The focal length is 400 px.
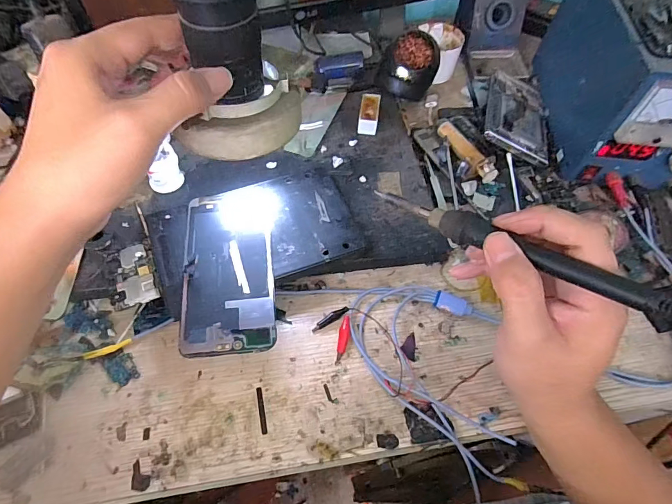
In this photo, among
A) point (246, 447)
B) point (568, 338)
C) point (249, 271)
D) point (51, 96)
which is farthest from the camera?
point (249, 271)

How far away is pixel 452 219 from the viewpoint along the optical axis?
0.270m

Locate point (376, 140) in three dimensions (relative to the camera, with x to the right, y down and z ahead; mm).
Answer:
(44, -124, 463)

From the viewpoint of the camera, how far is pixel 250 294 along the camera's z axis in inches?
12.73

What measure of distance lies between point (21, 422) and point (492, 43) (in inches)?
26.70

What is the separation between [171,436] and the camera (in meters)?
0.295

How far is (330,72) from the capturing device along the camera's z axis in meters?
0.508

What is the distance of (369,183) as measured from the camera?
1.391 ft

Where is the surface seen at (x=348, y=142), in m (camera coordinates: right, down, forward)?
(0.013, -0.121, 0.456)

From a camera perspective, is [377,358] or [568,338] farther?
[377,358]

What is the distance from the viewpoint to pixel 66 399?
30.5 cm

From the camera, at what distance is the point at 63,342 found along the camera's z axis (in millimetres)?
327

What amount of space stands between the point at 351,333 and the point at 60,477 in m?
0.243

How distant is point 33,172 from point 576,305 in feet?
1.004

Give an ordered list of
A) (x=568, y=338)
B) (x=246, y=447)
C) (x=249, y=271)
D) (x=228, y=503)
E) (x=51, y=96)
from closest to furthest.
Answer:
(x=51, y=96) < (x=568, y=338) < (x=246, y=447) < (x=249, y=271) < (x=228, y=503)

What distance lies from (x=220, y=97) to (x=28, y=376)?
267 millimetres

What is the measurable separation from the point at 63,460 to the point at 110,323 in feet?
0.360

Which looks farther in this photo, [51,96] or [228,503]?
[228,503]

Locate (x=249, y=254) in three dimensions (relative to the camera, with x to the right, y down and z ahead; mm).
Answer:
(-75, 2, 342)

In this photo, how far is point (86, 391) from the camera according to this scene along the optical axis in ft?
1.016

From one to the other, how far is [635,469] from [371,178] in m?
0.312

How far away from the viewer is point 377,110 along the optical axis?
0.467 meters
